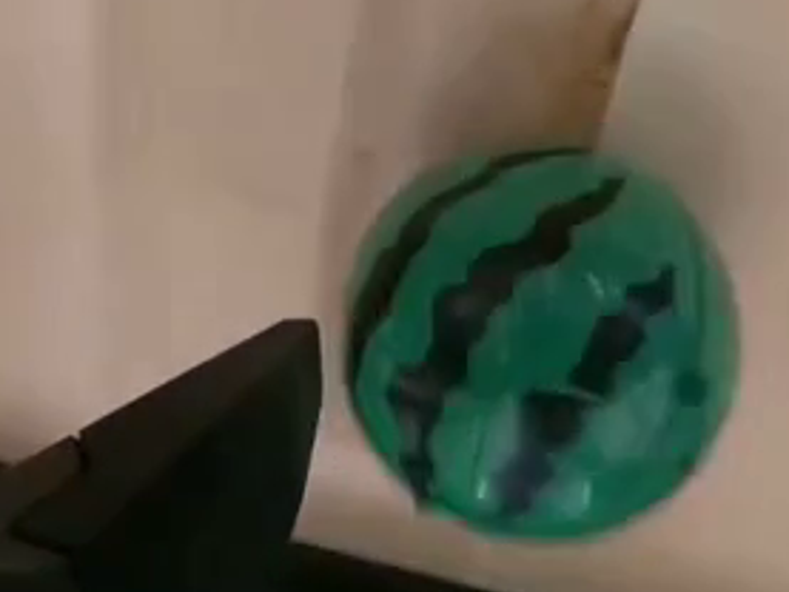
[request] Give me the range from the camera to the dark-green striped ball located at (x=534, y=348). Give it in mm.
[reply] 116mm
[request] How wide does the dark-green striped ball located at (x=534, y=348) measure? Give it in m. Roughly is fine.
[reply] 0.06m
